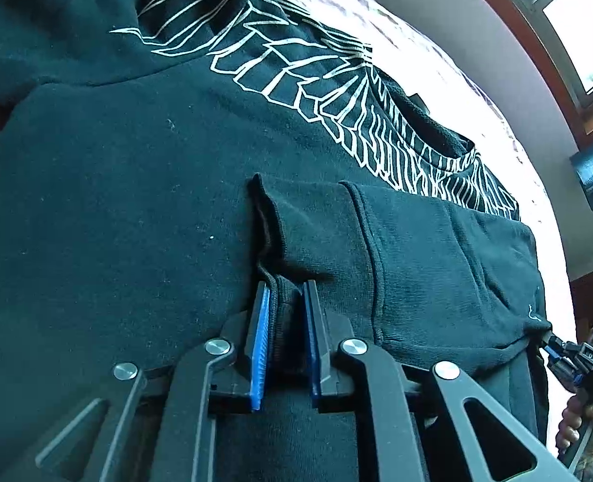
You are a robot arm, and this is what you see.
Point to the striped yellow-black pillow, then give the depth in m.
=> The camera can't see the striped yellow-black pillow from here.
